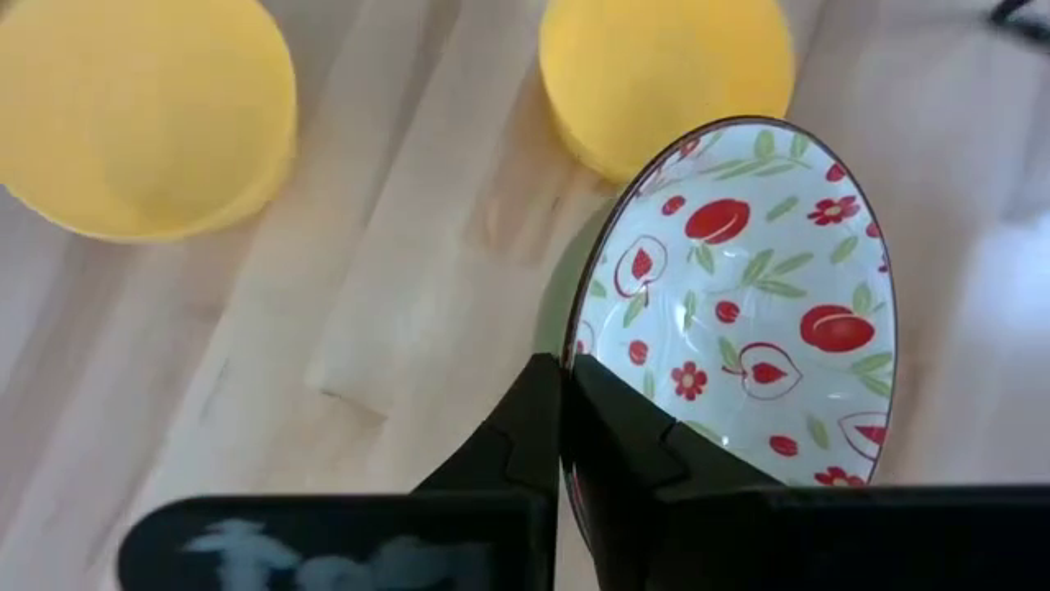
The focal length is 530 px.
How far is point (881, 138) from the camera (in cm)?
29.9
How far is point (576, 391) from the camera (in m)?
0.090
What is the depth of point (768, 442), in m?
0.160
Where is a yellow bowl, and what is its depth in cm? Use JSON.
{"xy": [658, 66], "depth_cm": 25.1}
